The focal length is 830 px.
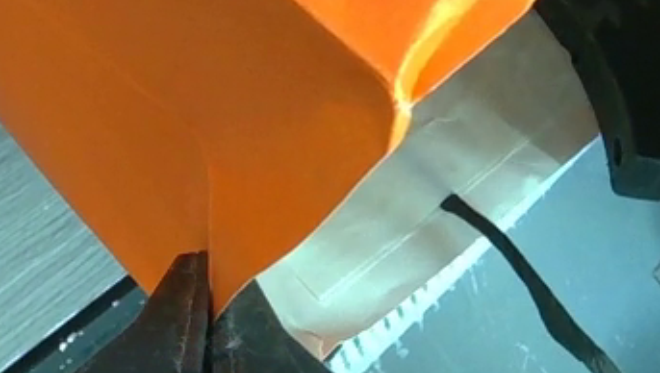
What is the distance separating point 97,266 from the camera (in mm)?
349

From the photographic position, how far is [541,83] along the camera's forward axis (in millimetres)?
242

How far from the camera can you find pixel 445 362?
50.1cm

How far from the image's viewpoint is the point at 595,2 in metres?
0.212

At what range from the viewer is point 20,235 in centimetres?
32.4

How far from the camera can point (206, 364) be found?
9.6cm

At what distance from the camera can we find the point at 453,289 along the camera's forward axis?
1.630 feet

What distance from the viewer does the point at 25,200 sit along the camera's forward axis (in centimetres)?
32.4

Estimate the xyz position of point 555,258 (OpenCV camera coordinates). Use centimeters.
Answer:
(14.2, 4.6, 55.8)

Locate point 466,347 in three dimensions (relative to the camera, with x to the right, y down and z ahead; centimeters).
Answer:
(7.9, 9.5, 51.1)

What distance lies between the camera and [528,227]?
535 mm
